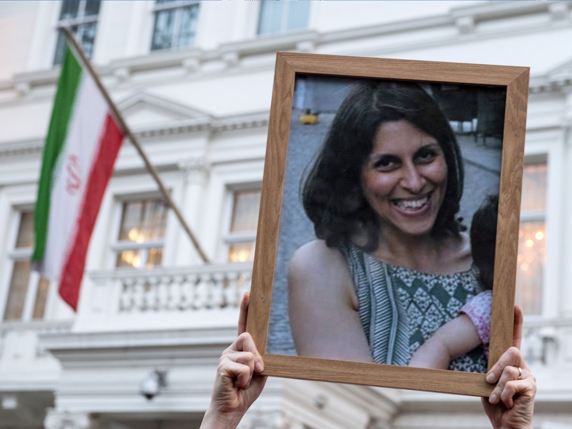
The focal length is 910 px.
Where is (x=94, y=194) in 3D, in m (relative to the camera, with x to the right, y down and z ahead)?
(-2.09, -0.22, 9.90)

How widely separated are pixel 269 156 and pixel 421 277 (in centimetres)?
61

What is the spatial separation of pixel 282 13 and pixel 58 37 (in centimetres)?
411

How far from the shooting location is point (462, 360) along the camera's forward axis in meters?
2.66

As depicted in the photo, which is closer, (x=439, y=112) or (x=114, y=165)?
(x=439, y=112)

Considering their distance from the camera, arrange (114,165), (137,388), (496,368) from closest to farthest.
1. (496,368)
2. (137,388)
3. (114,165)

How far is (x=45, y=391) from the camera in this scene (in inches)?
490

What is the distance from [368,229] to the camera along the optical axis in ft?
9.53

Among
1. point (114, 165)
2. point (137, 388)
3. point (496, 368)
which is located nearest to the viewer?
point (496, 368)

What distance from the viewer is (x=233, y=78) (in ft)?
44.2

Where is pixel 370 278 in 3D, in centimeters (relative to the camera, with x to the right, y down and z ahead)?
(27, 20, 286)

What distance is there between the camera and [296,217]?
2875 mm

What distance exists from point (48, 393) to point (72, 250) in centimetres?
355

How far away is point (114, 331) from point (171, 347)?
694 mm

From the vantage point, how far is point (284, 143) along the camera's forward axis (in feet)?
9.52

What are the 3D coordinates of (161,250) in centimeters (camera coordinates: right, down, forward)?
(-182, 52, 1317)

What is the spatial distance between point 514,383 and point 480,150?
0.76 m

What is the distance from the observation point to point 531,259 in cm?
1072

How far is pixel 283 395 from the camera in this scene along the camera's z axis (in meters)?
8.86

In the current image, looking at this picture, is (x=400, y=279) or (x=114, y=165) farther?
(x=114, y=165)

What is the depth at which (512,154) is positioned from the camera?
2820 mm

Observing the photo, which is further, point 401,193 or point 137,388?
point 137,388

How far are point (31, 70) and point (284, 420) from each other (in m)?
8.71
